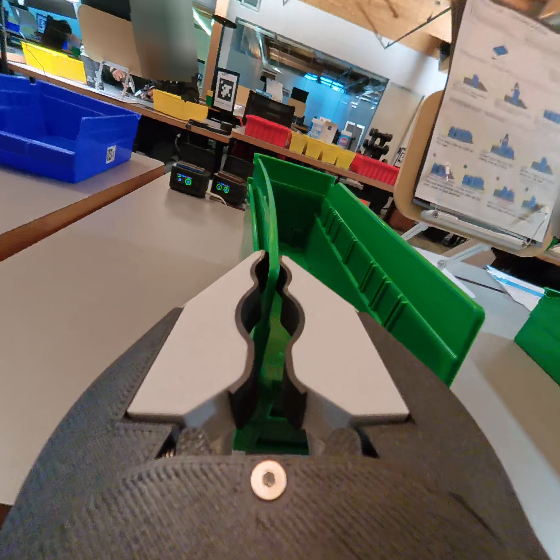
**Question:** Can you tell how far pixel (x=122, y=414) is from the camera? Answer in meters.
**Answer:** 0.064

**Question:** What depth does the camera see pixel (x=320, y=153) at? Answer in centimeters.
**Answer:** 183.3

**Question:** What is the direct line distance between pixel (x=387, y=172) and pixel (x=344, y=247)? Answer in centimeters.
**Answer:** 185.8

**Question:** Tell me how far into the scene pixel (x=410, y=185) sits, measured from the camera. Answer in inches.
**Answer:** 21.3

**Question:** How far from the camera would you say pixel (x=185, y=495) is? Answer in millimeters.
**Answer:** 48

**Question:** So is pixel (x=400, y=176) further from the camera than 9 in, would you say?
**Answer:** yes

